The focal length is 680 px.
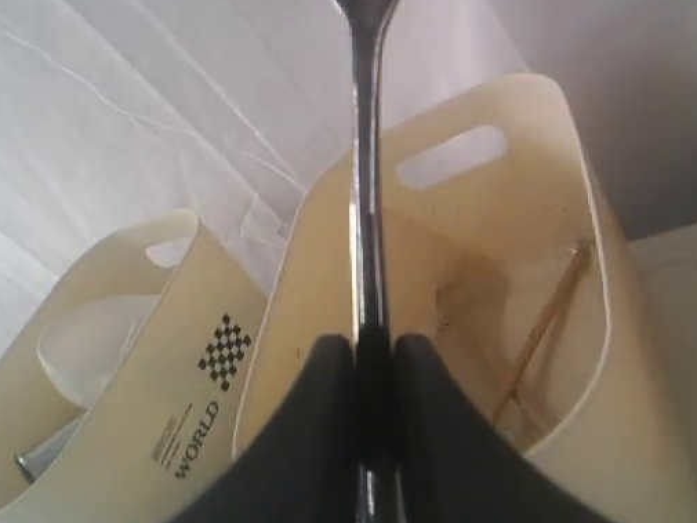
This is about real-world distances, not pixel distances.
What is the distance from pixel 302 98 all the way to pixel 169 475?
10.63 inches

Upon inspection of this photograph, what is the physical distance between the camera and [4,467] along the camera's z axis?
49.0 centimetres

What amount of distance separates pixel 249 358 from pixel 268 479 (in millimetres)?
453

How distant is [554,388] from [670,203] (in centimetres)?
17.6

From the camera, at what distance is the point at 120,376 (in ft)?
1.379

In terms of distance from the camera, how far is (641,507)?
28.9 cm

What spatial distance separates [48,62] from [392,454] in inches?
20.36

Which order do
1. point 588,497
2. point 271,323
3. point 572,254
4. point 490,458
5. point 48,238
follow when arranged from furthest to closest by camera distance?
point 48,238, point 572,254, point 271,323, point 588,497, point 490,458

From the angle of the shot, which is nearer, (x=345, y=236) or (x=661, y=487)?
(x=661, y=487)

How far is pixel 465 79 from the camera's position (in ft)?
1.494

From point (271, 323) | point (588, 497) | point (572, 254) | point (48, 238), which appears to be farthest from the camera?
point (48, 238)

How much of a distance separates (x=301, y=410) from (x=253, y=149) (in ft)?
1.519

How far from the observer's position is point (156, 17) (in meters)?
0.463

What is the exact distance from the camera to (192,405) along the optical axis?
469 millimetres

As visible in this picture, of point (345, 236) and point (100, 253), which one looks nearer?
point (345, 236)

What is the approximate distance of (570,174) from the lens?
426mm

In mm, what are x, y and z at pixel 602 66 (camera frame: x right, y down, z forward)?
(163, -124, 427)

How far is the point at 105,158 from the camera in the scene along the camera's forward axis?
57.3cm

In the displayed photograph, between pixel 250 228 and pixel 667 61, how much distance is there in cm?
35.7

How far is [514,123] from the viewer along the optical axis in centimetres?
42.1

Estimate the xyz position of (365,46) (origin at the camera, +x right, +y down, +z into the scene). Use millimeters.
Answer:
(3, -37, 115)

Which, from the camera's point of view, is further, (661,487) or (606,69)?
(606,69)

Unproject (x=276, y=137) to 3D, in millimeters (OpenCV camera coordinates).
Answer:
(-56, -96, 523)
